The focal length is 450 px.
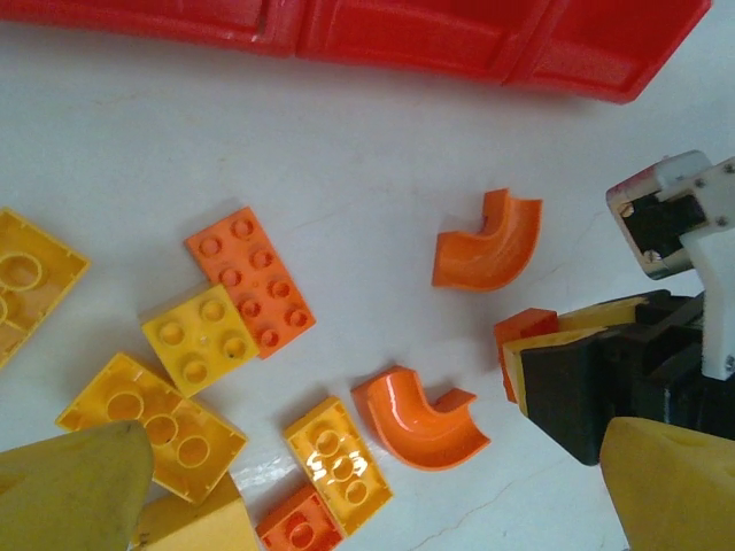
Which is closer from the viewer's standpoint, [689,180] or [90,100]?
[689,180]

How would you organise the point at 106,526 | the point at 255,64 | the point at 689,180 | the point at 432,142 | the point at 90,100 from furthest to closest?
1. the point at 432,142
2. the point at 255,64
3. the point at 90,100
4. the point at 689,180
5. the point at 106,526

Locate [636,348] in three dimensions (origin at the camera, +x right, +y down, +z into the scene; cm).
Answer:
(10.3, 2.8, 17.1)

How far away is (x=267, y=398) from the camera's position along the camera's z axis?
0.704 feet

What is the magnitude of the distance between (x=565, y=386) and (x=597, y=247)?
7.01 inches

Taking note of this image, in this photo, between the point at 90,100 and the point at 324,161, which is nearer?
the point at 90,100

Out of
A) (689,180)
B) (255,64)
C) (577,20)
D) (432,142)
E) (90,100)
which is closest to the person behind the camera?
(689,180)

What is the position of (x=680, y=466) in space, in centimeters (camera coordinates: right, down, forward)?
(5.0, 3.1, 7.2)

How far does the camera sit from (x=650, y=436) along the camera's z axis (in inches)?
3.11

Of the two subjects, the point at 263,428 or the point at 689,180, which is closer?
the point at 689,180

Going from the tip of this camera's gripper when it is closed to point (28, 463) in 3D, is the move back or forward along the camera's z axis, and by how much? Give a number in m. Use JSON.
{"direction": "back", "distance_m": 0.021}

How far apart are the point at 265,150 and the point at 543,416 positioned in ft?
0.594

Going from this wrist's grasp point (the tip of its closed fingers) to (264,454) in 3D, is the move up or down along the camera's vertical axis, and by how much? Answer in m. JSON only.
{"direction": "down", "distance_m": 0.051}

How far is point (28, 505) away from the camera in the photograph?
0.063 m

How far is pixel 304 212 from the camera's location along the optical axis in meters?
0.224

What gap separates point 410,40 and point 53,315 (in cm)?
19.2

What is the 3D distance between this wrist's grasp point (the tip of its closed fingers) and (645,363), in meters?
0.129

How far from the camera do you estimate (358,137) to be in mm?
238

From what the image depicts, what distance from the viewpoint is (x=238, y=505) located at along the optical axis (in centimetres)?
17.8

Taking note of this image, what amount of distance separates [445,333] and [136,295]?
0.164m

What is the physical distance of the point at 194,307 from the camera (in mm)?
163

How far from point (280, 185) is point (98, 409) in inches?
4.77

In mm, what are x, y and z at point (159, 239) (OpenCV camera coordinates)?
(-89, -15, 192)

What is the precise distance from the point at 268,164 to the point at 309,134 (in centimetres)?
2.7

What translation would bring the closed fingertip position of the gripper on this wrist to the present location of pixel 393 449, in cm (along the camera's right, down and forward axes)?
(1.1, 5.5, 13.7)

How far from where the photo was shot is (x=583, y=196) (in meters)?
0.326

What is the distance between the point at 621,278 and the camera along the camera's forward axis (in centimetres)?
34.8
